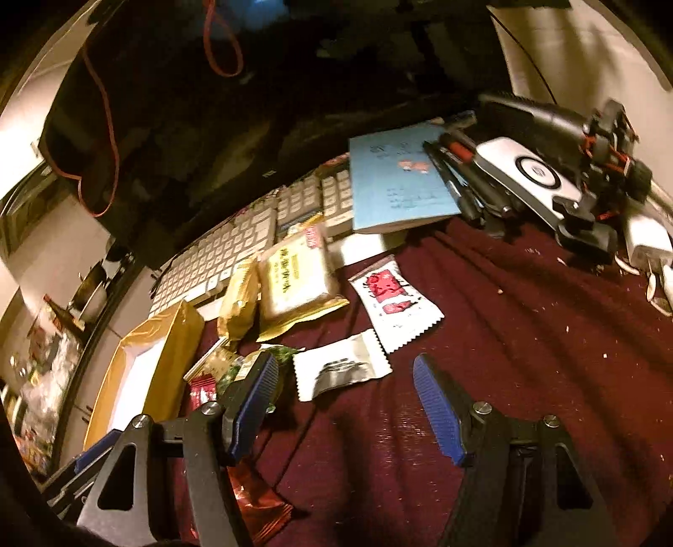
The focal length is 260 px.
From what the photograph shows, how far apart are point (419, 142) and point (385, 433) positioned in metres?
0.279

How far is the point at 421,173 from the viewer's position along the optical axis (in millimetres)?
215

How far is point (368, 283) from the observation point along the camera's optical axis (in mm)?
181

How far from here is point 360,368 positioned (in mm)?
139

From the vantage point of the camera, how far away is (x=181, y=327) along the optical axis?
243 millimetres

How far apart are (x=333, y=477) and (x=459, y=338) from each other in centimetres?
10.2

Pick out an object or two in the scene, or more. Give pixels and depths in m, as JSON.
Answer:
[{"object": "white-and-black sachet", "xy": [341, 370], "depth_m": 0.138}]

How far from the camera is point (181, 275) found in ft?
1.149

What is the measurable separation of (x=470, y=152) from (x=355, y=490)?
272mm

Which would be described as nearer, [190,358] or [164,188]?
[190,358]

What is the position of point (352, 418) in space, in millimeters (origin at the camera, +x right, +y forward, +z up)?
(5, 130, -71)

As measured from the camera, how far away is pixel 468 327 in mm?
133

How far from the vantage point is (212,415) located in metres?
0.069

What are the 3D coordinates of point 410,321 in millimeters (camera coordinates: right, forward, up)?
(40, 149, -19)

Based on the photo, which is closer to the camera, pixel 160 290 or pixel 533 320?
pixel 533 320

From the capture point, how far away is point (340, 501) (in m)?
0.098

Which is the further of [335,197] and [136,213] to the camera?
[136,213]

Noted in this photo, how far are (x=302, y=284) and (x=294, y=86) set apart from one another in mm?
233
